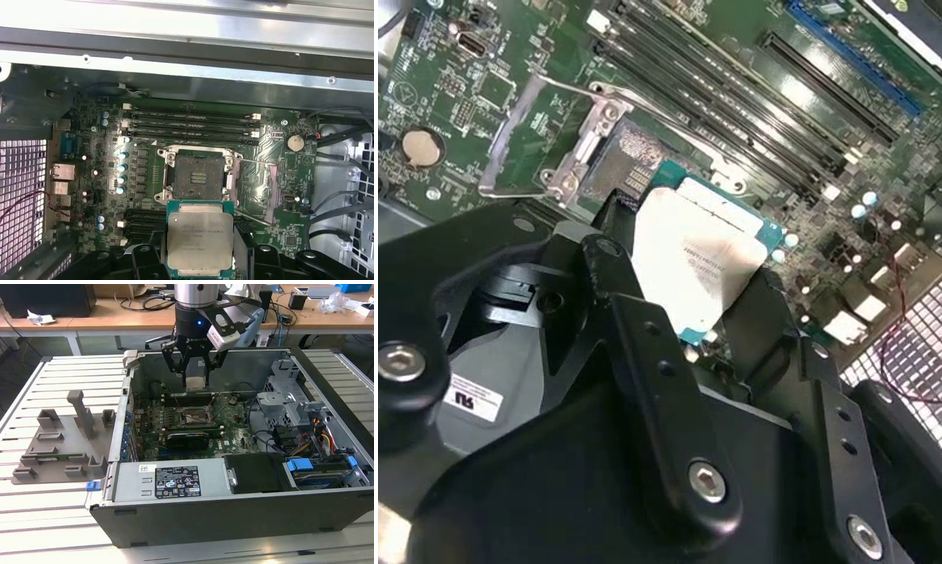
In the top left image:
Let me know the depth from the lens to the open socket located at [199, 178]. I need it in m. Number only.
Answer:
0.280
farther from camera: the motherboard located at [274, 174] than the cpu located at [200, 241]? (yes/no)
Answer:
yes
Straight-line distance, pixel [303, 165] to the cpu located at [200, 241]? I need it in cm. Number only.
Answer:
19.4
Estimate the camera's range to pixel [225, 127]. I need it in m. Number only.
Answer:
0.279
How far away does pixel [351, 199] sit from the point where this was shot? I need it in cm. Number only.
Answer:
30.0
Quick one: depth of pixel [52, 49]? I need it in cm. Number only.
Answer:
12.7
